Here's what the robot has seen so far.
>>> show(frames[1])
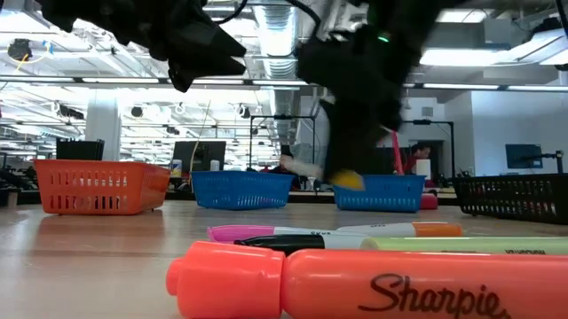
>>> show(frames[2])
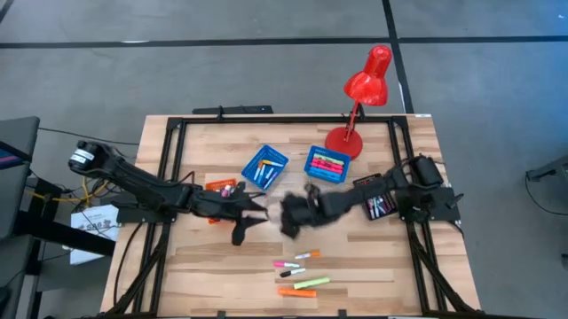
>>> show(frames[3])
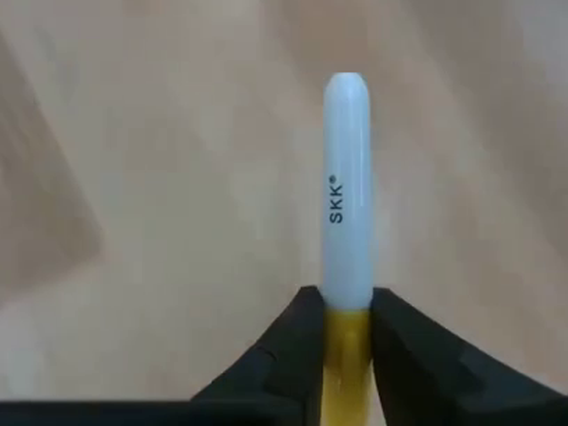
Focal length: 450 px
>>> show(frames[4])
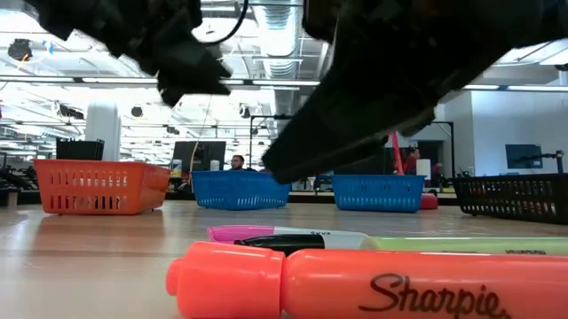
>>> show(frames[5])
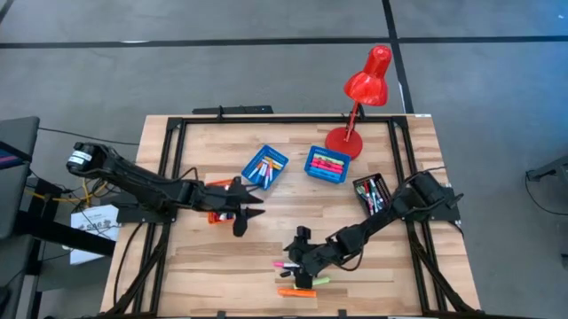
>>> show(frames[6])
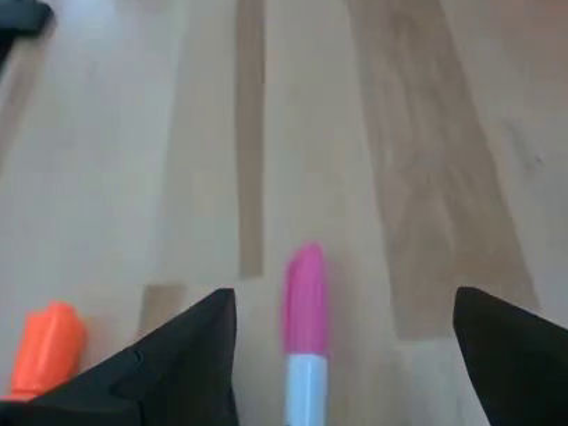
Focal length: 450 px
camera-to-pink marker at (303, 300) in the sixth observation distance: 0.143 m.
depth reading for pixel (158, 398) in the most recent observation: 0.064 m.
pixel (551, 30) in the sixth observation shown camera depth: 0.206 m.
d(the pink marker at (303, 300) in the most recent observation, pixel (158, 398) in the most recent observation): 0.083 m.
